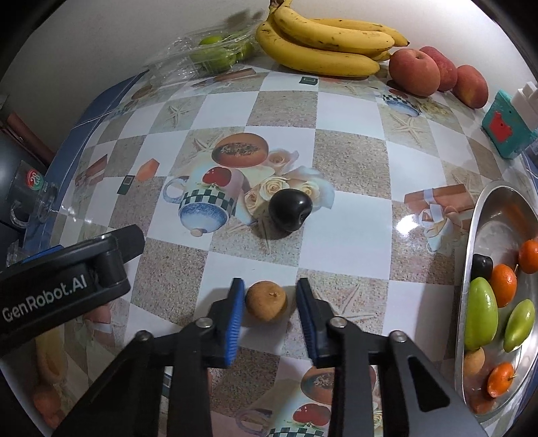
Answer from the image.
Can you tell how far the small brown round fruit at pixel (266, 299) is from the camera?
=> 4.4 inches
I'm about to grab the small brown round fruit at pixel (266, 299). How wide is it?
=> 1.0 inches
